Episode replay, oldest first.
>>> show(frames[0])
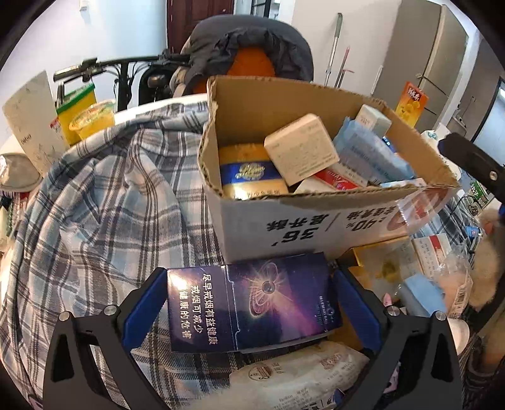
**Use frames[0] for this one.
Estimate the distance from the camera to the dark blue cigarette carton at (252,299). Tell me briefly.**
About 9.7 centimeters from the camera.

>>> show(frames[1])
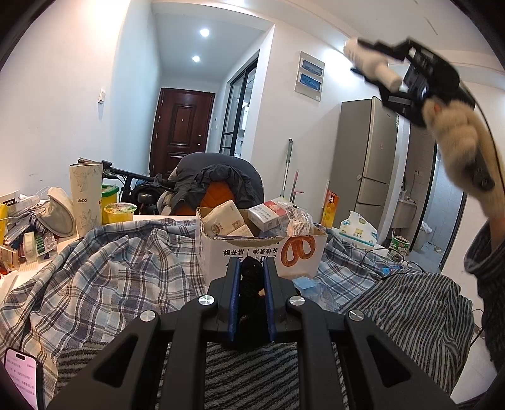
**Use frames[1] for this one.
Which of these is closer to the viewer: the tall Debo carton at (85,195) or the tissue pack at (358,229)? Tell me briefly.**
The tall Debo carton is closest.

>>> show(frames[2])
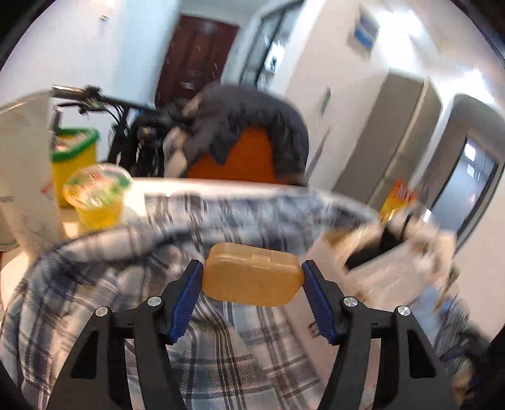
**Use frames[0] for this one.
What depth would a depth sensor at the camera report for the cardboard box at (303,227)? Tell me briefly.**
It's about 9.1 centimeters away.

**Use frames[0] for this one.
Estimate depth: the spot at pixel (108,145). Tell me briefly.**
Roughly 17.4 centimeters.

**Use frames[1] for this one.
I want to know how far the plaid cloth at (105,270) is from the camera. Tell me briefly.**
23.6 centimeters from the camera.

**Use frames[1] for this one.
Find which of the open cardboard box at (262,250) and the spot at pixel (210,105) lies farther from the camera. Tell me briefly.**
The spot at pixel (210,105) is the more distant one.

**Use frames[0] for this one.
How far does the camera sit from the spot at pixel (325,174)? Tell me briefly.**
Maybe 16.6 centimeters.

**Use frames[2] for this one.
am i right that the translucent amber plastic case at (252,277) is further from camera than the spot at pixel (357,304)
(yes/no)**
Yes

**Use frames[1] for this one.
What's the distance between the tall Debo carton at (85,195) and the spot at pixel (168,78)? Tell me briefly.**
About 417.2 centimeters, straight-line.

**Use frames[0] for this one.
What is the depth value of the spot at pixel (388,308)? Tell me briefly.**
About 6.2 centimeters from the camera.

